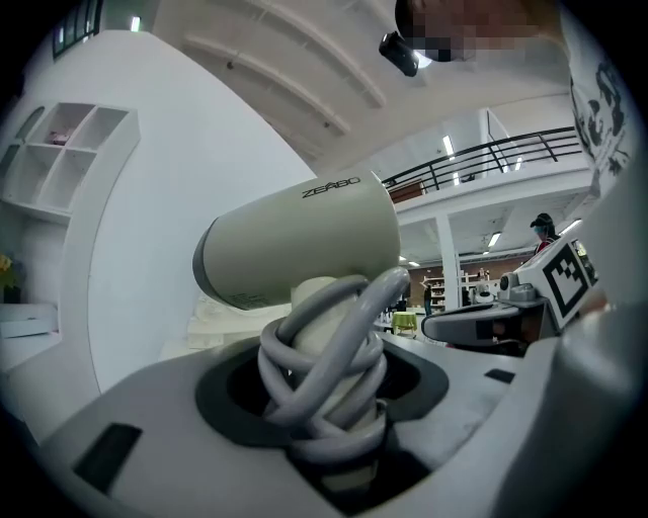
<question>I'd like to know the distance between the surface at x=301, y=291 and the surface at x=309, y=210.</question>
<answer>55mm</answer>
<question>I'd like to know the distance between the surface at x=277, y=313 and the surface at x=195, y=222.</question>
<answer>763mm</answer>
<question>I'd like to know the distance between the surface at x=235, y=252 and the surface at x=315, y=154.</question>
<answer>5861mm</answer>
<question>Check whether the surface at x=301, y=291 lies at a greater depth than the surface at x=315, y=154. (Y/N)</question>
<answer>N</answer>
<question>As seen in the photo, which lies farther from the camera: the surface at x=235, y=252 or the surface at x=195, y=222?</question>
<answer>the surface at x=195, y=222</answer>
